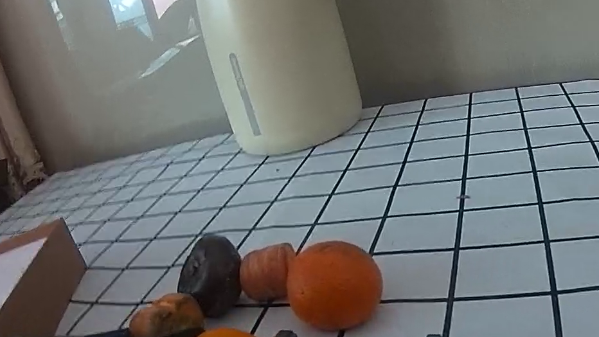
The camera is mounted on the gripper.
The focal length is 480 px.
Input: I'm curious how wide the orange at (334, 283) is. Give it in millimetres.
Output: Roughly 42 mm
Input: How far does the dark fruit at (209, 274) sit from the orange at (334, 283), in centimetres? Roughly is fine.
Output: Roughly 7 cm
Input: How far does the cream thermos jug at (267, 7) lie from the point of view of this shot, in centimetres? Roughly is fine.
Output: Roughly 38 cm
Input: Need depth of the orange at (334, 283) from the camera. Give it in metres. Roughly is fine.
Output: Roughly 0.20 m
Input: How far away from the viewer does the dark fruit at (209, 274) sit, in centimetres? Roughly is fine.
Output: Roughly 23 cm
